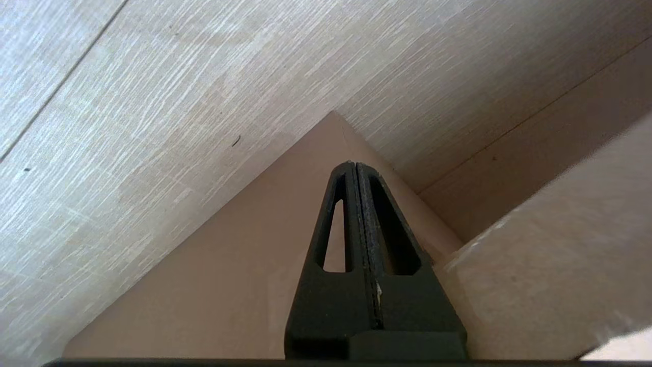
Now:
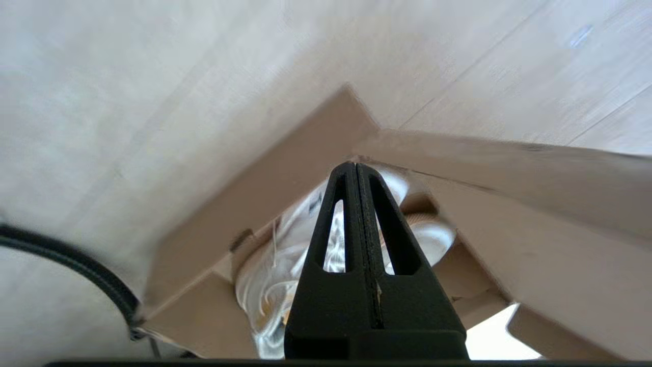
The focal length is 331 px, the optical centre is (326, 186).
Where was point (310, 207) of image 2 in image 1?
hidden
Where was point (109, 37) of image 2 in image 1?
out of view
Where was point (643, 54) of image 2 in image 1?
out of view
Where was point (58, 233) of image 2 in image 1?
out of view
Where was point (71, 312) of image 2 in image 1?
out of view
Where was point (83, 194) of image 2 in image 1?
out of view
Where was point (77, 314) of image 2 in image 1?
out of view
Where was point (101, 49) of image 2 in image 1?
out of view
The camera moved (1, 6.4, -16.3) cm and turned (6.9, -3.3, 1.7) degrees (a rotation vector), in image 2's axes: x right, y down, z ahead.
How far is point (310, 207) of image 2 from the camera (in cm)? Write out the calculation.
Same point in image 1: hidden, so can't triangulate
Depth ≈ 31.6 cm
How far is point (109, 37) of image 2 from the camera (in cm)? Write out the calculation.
Same point in image 1: out of view, so can't triangulate
Depth ≈ 27.1 cm
